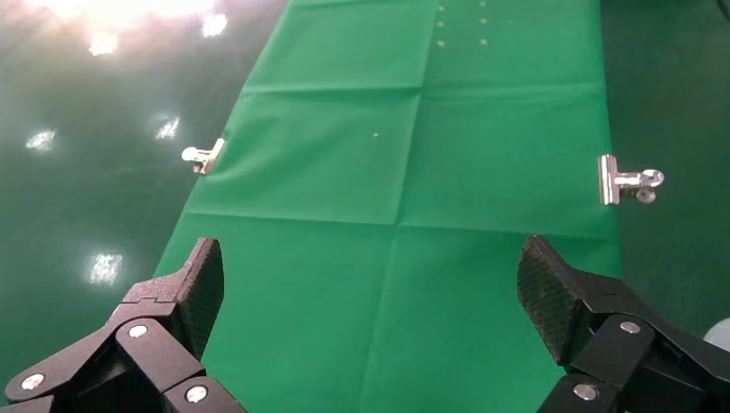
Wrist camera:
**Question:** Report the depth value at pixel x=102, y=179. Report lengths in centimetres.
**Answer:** 77.6 centimetres from the camera.

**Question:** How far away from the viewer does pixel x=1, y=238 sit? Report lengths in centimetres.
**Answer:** 72.4 centimetres.

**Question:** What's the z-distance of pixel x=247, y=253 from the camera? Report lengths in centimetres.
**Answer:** Around 64.2 centimetres.

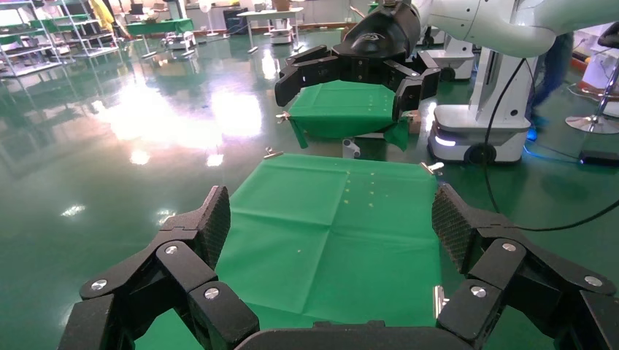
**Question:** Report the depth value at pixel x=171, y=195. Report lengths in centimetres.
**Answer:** 215.2 centimetres from the camera.

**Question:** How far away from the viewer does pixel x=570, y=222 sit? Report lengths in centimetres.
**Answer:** 167.6 centimetres.

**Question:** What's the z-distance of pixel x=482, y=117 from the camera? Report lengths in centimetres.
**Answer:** Around 202.5 centimetres.

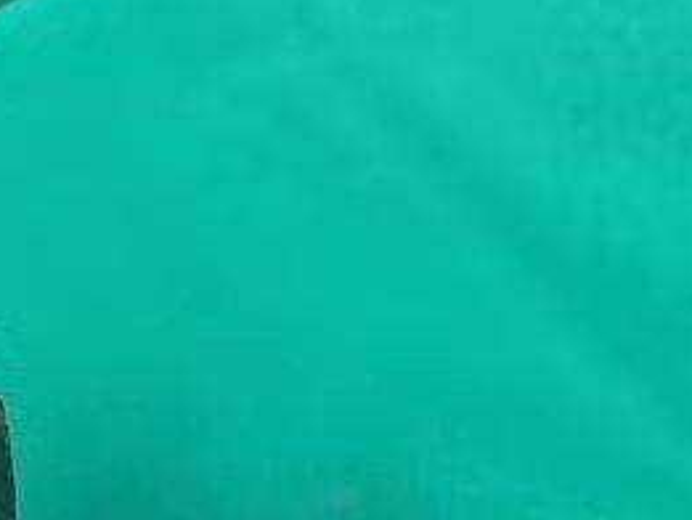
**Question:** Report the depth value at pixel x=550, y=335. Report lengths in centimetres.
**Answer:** 49.3 centimetres from the camera.

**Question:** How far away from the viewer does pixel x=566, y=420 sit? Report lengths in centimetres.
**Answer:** 48.1 centimetres.

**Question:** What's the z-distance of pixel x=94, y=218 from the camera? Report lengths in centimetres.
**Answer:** Around 48.1 centimetres.

